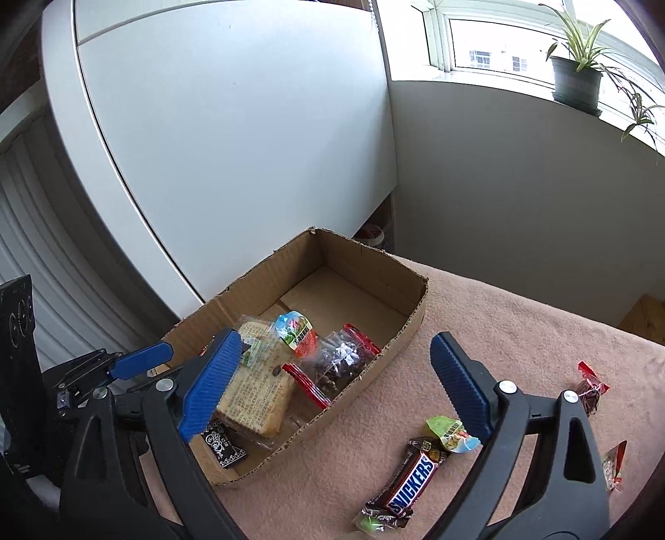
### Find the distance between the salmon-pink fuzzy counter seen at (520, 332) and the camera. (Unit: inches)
Somewhere near 8.5 inches.

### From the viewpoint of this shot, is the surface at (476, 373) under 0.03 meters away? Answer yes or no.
No.

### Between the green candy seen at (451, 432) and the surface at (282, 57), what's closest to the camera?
Pretty sure it's the green candy seen at (451, 432).

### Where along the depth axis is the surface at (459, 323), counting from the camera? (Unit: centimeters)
24.4 centimeters or so.

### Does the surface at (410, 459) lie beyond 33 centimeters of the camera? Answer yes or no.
No.

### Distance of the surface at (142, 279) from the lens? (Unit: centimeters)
Roughly 22.0 centimeters.

